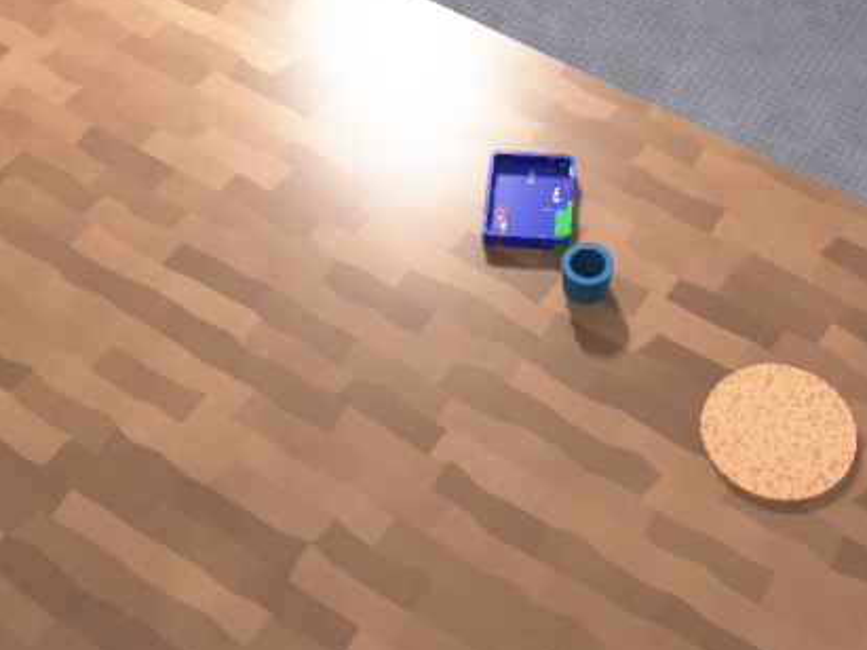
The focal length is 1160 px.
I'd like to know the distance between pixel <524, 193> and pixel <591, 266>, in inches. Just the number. 3.1
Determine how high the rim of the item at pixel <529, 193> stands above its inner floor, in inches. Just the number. 0.3
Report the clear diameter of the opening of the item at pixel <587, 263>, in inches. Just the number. 0.9
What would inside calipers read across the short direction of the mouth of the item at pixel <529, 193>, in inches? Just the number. 2.1
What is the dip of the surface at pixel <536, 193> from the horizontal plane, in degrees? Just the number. 0
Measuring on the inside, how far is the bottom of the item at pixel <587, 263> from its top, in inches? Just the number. 0.8
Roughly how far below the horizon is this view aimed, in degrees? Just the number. 56
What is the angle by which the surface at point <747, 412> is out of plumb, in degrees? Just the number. 90
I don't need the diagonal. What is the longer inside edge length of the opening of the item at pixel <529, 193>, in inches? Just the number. 2.6
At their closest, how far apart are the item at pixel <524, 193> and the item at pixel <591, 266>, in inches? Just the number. 0.6
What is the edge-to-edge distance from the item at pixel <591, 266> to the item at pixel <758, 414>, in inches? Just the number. 3.7
